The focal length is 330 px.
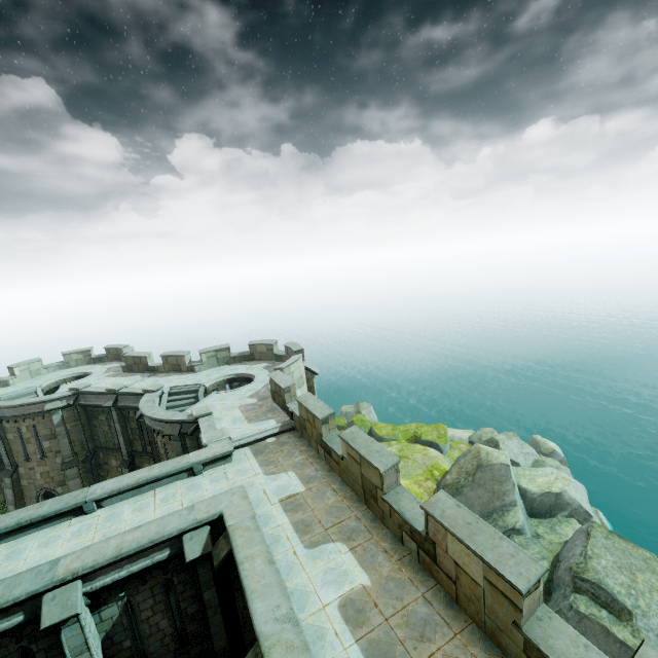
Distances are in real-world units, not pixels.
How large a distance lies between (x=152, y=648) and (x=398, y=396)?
61.4 metres

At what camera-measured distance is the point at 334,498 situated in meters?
10.4

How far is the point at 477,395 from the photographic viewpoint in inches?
2731

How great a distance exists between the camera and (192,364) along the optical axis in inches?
951

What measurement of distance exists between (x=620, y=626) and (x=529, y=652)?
13.6 metres

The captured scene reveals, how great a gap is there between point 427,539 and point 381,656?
2235 millimetres

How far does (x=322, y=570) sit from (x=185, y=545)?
391 centimetres

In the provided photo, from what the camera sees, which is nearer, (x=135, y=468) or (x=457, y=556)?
(x=457, y=556)

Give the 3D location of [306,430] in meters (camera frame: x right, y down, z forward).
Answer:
(-0.91, 4.16, 13.52)

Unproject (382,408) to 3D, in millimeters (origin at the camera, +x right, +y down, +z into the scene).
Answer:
(10685, 15772, 65125)

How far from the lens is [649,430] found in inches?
1966

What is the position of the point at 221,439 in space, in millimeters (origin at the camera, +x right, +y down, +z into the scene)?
(-4452, 4580, 13633)

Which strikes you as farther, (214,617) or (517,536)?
(517,536)

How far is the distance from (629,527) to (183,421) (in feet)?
148

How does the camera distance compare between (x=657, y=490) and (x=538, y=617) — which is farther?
(x=657, y=490)

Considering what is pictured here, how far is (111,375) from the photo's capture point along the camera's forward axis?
26.0 meters

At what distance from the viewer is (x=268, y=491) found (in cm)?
1096

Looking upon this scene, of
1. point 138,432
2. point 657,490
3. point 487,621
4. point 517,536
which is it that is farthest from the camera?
point 657,490

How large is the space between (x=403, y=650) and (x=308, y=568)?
8.80ft

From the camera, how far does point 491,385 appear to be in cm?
7219

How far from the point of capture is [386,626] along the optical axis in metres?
6.62

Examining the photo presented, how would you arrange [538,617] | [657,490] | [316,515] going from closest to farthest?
[538,617] < [316,515] < [657,490]

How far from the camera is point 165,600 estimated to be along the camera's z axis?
9477 mm
